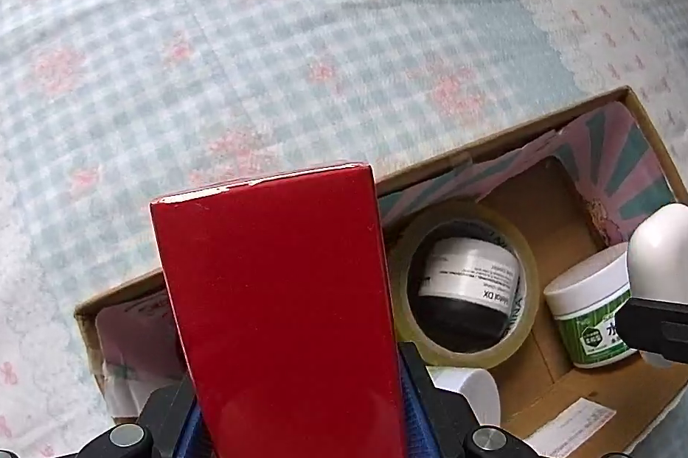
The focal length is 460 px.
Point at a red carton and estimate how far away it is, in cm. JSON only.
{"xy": [274, 270], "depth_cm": 8.3}
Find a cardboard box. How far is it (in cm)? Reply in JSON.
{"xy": [540, 200], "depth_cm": 29.1}
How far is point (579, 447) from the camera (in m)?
0.185
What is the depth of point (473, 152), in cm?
19.5
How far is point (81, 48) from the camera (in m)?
0.286
